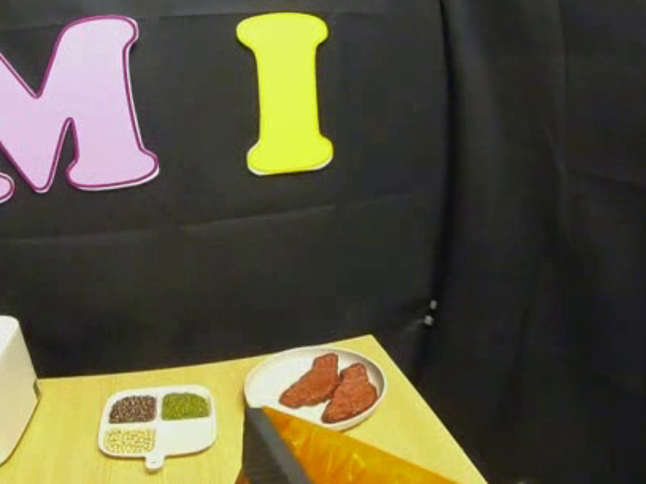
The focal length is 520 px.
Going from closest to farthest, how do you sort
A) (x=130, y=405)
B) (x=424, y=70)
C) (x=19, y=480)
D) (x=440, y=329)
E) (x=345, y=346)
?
1. (x=19, y=480)
2. (x=130, y=405)
3. (x=345, y=346)
4. (x=424, y=70)
5. (x=440, y=329)

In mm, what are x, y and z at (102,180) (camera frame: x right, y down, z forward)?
(-345, -110, 747)

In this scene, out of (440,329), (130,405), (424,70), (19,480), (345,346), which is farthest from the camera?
(440,329)

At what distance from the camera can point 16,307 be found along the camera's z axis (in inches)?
29.45

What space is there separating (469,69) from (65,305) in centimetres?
91.2

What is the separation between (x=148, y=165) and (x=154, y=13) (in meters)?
0.284

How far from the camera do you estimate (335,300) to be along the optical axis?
100.1cm

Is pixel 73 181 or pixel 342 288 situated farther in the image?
pixel 342 288

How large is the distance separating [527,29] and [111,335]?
1.002 m

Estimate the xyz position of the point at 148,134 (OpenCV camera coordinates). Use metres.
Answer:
(-0.271, -0.194, 0.757)

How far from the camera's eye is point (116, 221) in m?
0.776

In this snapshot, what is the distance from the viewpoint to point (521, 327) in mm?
975

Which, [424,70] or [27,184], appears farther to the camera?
[424,70]

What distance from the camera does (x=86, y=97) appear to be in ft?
2.289

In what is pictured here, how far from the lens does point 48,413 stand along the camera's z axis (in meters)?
0.625

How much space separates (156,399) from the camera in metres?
0.668

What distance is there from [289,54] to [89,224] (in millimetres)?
470

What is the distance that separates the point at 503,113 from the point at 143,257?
74.1cm

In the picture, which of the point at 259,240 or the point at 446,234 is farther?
the point at 446,234

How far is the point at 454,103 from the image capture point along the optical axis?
1.005 m

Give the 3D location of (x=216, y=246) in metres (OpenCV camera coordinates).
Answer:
(-0.180, 0.009, 0.861)

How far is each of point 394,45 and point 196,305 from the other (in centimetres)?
65.7

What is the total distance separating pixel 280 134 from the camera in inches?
33.64
